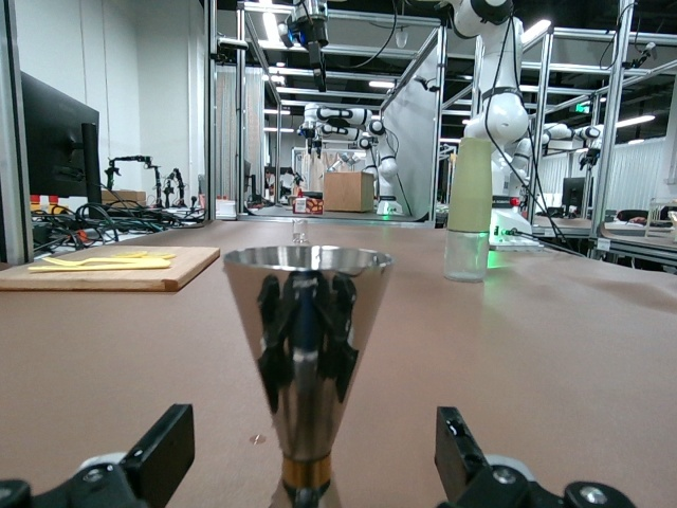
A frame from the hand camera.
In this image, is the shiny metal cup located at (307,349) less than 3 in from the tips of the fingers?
Yes.
